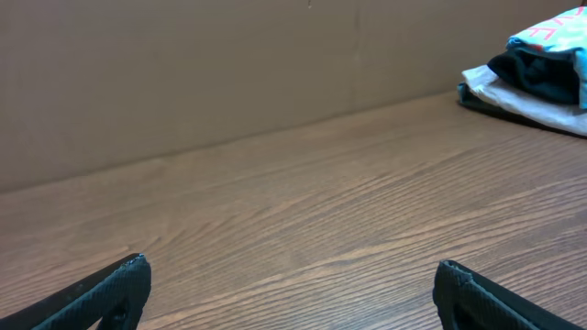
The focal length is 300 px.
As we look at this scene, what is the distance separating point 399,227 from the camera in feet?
1.138

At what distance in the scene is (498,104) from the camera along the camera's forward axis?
1.841ft

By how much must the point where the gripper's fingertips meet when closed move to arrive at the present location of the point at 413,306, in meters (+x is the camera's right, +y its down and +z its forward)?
(0.105, 0.090, 0.165)

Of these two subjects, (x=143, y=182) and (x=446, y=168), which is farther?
(x=143, y=182)

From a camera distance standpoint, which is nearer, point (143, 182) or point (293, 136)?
point (143, 182)

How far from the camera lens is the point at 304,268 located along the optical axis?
12.24 inches

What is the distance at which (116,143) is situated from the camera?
1.811 feet

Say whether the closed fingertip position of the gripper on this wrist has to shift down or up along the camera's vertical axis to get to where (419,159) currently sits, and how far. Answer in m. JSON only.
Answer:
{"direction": "up", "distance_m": 0.045}

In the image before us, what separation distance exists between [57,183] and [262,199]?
40.5cm

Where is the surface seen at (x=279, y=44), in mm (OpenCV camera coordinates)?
(-28, -224, 550)

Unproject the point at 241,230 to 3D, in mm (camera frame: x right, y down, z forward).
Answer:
(-66, 81, 374)

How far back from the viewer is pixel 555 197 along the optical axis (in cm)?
36.1

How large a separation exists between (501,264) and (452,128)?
0.332 metres

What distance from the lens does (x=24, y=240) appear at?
15.88 inches

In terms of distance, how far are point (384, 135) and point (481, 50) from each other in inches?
15.04

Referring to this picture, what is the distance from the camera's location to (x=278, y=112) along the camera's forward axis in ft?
2.033

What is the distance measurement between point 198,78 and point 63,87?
213mm

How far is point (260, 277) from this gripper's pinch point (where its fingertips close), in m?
0.229

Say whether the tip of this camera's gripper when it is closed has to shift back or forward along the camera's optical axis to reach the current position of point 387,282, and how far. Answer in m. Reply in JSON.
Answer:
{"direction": "forward", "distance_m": 0.189}

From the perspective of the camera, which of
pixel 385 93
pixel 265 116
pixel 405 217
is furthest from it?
pixel 385 93

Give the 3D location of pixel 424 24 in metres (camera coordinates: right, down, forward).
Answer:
(0.274, -0.299, 0.625)

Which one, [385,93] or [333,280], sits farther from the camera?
[385,93]

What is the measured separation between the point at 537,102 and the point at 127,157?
0.748 meters

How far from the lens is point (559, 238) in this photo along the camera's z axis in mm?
307

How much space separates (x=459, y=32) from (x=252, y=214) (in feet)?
2.046

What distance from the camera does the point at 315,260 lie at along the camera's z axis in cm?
31.8

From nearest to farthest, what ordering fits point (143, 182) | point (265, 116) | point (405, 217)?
point (405, 217) → point (143, 182) → point (265, 116)
